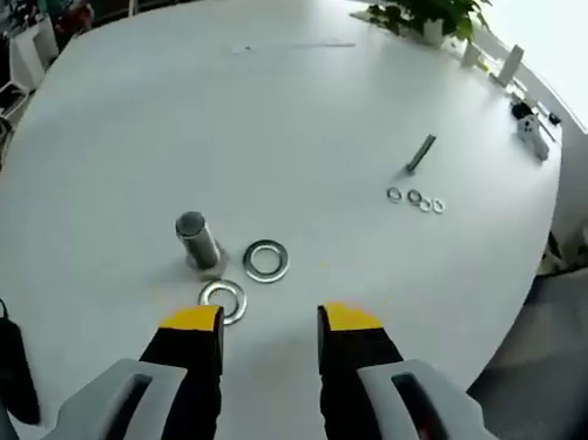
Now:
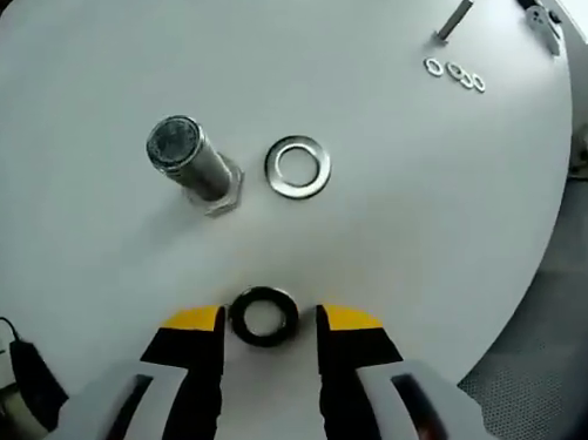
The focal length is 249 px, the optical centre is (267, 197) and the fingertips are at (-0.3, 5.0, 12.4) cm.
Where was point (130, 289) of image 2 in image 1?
[121, 313]
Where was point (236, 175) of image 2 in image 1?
[223, 257]
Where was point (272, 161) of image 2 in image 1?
[250, 253]
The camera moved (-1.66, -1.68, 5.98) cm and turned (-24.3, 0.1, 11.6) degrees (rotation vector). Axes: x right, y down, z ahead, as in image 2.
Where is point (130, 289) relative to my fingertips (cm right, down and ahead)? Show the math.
In image 1: (121, 313)
Lens distortion: too large to triangulate
Estimated depth ≈ 12.9 cm
Right of the camera ≈ -8.4 cm
Down from the camera ≈ 5.6 cm
Offset = (right, down, depth) - fingertips = (-8.4, 5.6, 12.9) - (-0.3, 5.0, 12.4) = (-8.1, 0.6, 0.5) cm
Between the fingers? no
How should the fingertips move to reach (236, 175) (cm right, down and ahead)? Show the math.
In image 1: (223, 257)
Lens distortion: too large to triangulate
Estimated depth ≈ 13.3 cm
Right of the camera = (x - centre x) * depth / focal length = (236 - 267) * 13.3 / 249 = -1.7 cm
Down from the camera = (y - centre y) * depth / focal length = (175 - 197) * 13.3 / 249 = -1.2 cm
Offset = (right, down, depth) - fingertips = (-1.7, -1.2, 13.3) - (-0.3, 5.0, 12.4) = (-1.4, -6.2, 0.9) cm
Between the fingers? no
